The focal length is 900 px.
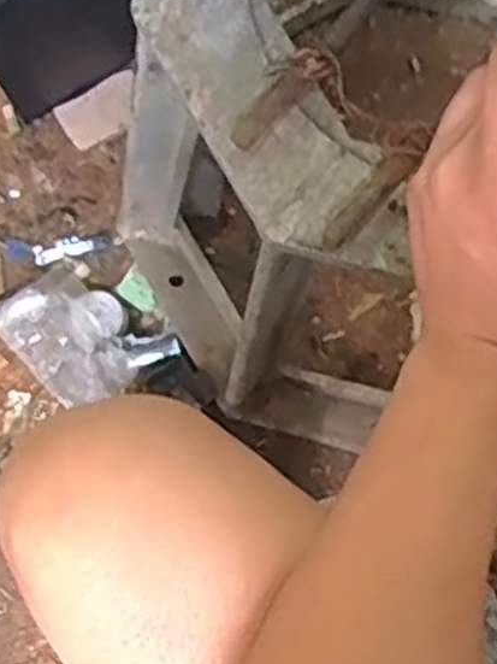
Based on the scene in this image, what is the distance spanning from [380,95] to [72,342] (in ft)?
1.280

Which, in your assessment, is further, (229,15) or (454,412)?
(229,15)

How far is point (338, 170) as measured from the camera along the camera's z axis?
516mm

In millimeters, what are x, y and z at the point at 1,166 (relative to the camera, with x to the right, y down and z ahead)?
(-245, -162, 908)

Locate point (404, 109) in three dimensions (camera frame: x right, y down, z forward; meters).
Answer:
(0.157, -0.223, 0.922)

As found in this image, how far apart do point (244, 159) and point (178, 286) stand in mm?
346

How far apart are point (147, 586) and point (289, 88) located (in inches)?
12.24

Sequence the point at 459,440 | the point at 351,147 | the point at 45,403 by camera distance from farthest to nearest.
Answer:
the point at 45,403, the point at 351,147, the point at 459,440

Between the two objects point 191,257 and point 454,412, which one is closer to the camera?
point 454,412

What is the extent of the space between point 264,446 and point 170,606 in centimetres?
51.3

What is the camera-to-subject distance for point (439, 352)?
341 millimetres

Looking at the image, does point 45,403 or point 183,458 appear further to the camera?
point 45,403

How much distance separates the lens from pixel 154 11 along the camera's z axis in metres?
0.543

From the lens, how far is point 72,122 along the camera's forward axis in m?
0.908

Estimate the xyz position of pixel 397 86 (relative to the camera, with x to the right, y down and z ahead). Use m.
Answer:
(0.149, -0.244, 0.919)

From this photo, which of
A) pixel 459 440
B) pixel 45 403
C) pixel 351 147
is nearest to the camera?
pixel 459 440

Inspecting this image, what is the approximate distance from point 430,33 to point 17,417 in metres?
0.563

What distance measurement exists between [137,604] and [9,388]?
562 millimetres

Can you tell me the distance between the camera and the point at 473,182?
0.309m

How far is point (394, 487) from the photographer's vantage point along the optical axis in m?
0.318

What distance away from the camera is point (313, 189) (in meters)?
0.513

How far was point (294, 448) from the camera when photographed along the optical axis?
829 mm

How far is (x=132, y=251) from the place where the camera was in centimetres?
86.6
